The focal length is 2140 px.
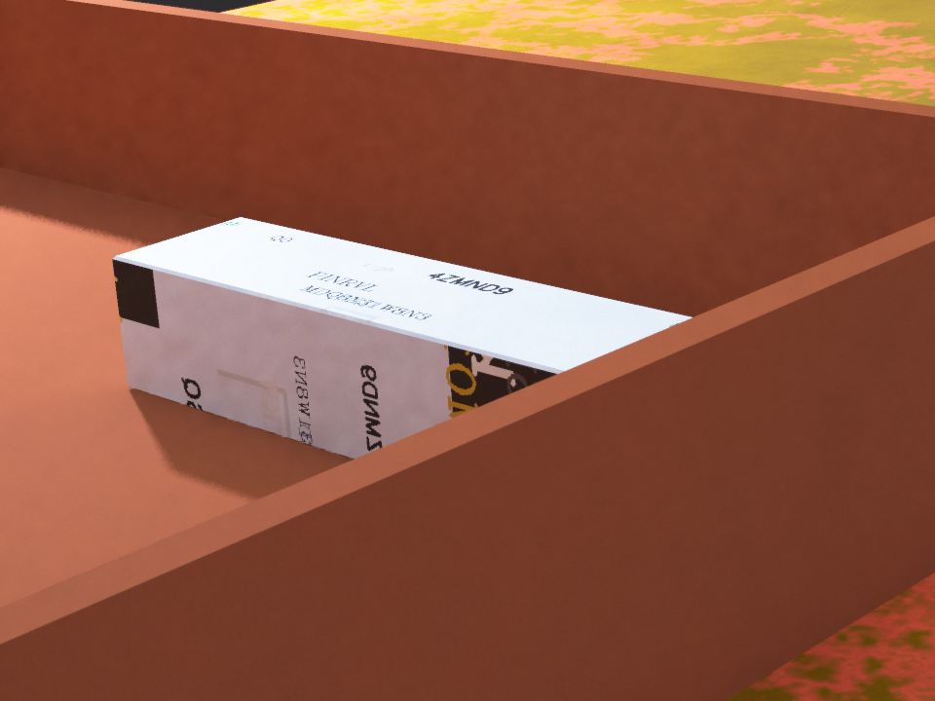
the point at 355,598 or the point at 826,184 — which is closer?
the point at 355,598

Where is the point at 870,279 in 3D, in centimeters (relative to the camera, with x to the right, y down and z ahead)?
(7.9, -1.4, 42.2)

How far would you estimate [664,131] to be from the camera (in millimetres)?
600

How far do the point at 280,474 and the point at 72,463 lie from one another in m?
0.057

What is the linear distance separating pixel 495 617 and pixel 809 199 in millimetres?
242

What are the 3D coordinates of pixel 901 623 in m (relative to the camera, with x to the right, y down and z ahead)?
(0.089, 0.056, 0.440)

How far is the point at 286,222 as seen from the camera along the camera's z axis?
73.3 cm

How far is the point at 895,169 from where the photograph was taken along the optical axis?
54.8 centimetres

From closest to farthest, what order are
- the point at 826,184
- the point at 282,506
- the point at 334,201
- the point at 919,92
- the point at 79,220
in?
the point at 282,506
the point at 826,184
the point at 334,201
the point at 79,220
the point at 919,92

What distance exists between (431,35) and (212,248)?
0.511 metres

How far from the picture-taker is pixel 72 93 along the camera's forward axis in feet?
2.639

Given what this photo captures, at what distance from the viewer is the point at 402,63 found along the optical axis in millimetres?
669

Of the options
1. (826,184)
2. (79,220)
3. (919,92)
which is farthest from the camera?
(919,92)

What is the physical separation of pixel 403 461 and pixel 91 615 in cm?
6.3

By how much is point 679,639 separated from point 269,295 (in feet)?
0.594

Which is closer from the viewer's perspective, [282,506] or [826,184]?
[282,506]

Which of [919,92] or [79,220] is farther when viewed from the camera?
[919,92]

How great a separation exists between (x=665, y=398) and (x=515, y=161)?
0.892ft

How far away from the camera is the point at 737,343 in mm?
395

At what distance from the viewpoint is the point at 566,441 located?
1.198 ft

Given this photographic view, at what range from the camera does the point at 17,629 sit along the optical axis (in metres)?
0.293

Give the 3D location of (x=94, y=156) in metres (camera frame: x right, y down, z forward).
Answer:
(-0.140, -0.073, 0.805)

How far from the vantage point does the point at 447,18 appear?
1117 millimetres
